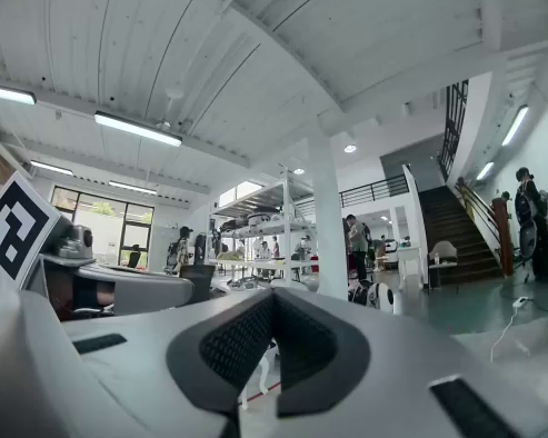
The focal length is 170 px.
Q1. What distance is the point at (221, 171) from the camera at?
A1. Maybe 127.1 in.

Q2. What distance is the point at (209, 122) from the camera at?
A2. Maybe 74.5 in.

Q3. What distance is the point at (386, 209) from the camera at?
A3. Maybe 212.1 in.

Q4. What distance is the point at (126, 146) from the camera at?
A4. Maybe 83.6 in.

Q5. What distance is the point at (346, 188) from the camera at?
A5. Maybe 266.5 in.

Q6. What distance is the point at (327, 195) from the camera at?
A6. Maybe 66.2 in.

